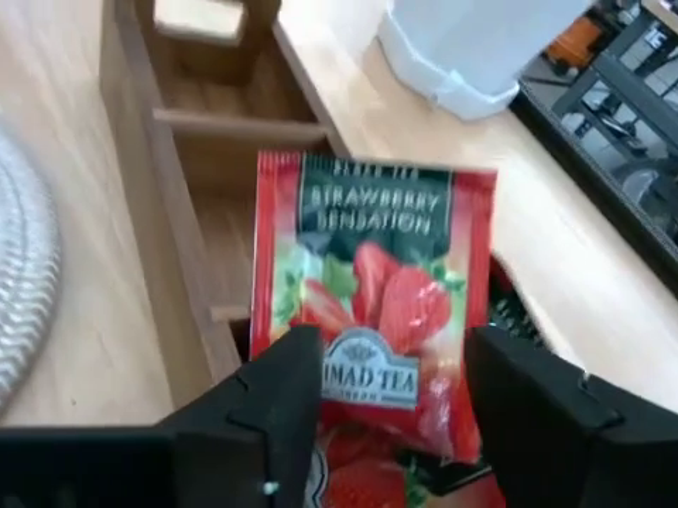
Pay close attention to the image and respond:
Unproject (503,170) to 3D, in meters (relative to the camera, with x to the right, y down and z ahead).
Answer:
(0.125, -0.064, 0.344)

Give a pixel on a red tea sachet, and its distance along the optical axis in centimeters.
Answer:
(376, 268), 10.3 centimeters

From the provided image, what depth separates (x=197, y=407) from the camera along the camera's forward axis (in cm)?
6.4

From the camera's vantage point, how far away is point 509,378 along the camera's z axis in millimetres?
81

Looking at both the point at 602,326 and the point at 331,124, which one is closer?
the point at 331,124

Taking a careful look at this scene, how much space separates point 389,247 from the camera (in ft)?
0.342

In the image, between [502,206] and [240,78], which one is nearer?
[240,78]

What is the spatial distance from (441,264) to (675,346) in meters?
0.294

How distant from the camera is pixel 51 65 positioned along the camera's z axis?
21.0 cm

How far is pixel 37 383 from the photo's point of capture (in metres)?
0.134

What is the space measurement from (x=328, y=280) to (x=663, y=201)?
7.552ft

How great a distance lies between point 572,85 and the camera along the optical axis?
2.513 meters

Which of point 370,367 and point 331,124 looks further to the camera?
point 331,124

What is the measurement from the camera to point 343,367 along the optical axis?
0.100 meters

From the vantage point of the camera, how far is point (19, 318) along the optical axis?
0.451ft

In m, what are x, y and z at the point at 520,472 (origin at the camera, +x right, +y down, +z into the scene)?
(0.031, 0.038, 0.077)

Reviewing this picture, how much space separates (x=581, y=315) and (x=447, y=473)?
0.216m

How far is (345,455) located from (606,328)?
0.244 m
